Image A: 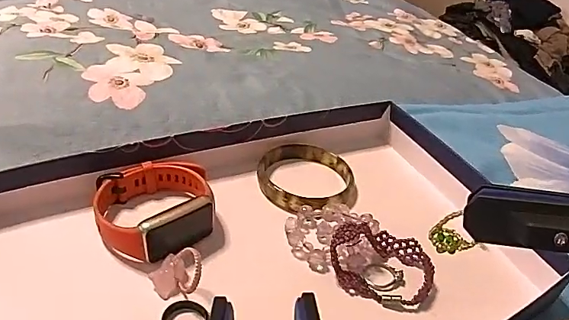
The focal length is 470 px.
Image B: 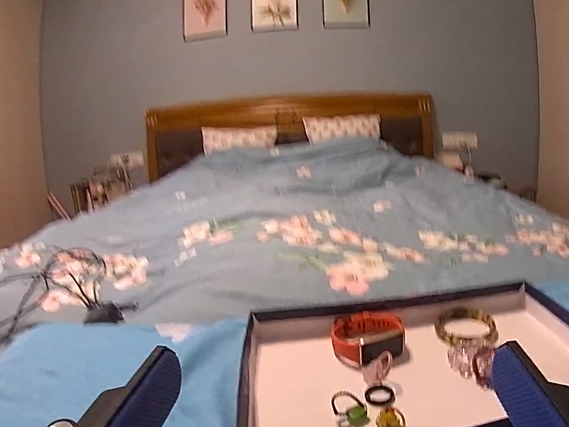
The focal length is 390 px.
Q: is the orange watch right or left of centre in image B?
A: right
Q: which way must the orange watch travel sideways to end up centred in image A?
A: right
